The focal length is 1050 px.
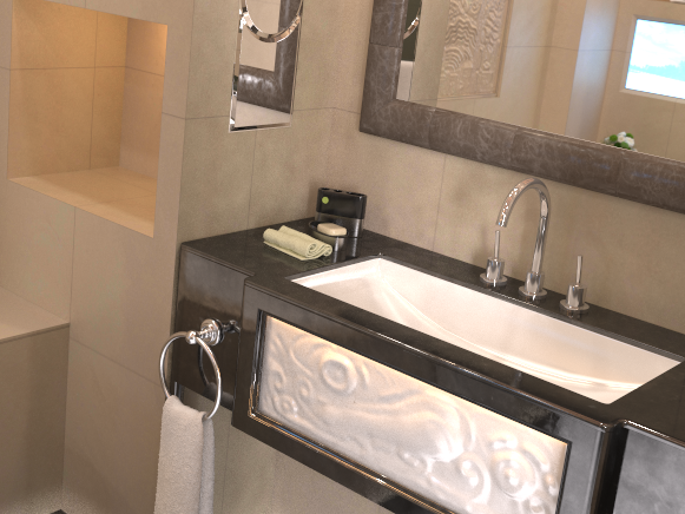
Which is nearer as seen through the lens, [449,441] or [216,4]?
[449,441]

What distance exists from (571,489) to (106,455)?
1.33 metres

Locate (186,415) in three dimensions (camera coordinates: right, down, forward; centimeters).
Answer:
(-34, 35, 230)

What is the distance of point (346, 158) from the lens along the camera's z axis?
104 inches

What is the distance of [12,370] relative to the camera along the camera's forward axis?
8.41 feet

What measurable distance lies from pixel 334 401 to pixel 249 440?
0.73 metres

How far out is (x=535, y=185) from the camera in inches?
83.8

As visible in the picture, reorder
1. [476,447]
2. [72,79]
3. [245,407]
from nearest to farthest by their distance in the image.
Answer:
[476,447] < [245,407] < [72,79]

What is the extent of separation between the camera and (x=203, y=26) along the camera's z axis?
2224 mm

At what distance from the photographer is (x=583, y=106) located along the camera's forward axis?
2176mm

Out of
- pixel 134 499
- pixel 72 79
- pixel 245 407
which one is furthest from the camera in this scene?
pixel 72 79

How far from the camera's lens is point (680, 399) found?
5.94 feet

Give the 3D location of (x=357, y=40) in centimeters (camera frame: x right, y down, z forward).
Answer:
(4, -53, 255)

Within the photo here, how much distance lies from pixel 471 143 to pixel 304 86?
45 cm

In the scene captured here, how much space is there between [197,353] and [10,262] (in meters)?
0.75

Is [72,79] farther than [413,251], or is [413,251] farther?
[72,79]

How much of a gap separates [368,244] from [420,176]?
0.20 meters

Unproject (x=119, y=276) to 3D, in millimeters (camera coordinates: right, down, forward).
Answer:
(-534, 46, 2496)

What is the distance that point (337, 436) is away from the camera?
2083 millimetres

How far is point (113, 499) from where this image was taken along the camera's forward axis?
2.65m

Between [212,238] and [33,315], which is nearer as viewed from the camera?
[212,238]

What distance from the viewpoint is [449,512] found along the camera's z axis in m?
1.91

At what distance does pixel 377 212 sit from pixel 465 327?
435mm
